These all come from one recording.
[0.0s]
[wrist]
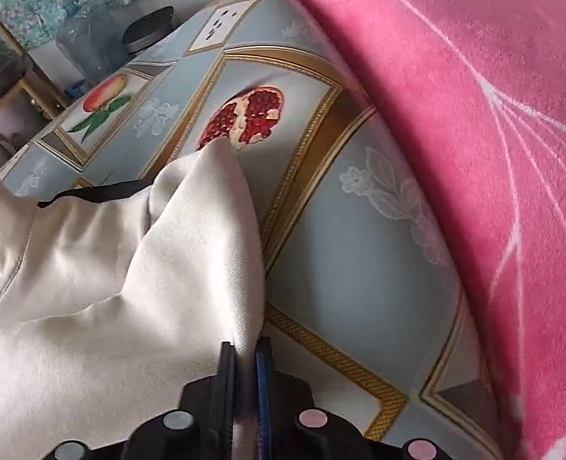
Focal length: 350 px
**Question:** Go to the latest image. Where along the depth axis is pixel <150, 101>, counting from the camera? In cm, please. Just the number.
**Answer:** 27.5

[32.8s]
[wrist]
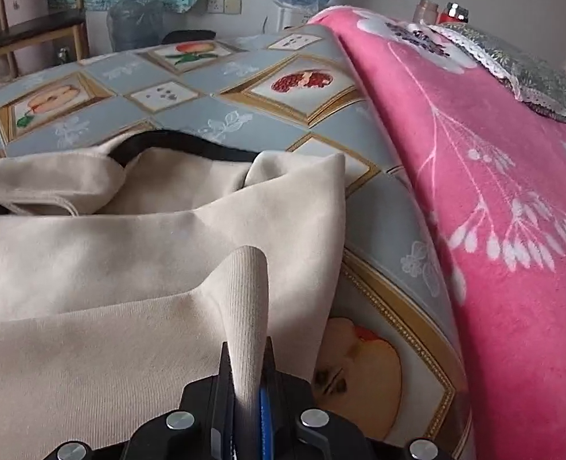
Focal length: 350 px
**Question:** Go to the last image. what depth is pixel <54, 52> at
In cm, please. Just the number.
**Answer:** 136.4

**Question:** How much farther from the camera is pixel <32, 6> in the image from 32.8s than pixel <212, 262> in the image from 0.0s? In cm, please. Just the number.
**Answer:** 95.8

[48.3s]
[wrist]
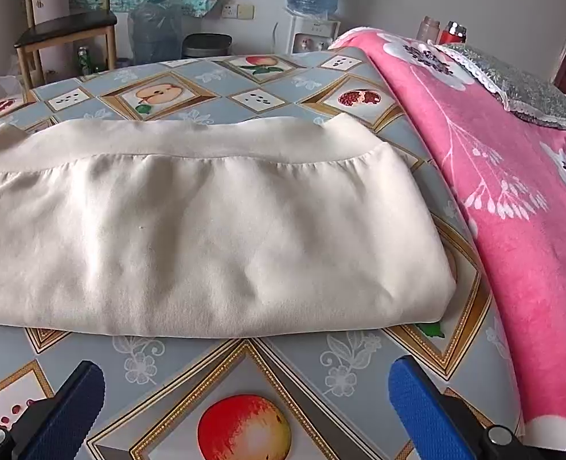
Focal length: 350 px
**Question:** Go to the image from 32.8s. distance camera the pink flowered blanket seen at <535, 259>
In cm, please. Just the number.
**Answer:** 19.6

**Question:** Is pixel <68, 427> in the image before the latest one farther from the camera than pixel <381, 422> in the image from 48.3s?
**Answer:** no

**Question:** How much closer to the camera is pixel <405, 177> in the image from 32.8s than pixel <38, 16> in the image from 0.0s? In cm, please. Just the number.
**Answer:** 85.4

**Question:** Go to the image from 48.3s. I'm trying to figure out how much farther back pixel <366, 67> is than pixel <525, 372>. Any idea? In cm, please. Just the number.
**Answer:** 32.8

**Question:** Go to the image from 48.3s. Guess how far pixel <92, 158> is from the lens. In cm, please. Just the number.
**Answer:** 27.8

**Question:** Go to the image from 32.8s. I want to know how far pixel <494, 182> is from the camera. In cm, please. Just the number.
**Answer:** 25.1

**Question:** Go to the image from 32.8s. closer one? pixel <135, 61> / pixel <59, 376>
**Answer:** pixel <59, 376>

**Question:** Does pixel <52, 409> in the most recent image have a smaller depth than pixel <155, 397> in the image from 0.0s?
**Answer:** yes

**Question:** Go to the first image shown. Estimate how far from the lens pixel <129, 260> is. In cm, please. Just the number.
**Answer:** 18.3

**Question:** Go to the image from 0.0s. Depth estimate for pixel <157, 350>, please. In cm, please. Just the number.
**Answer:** 13.6

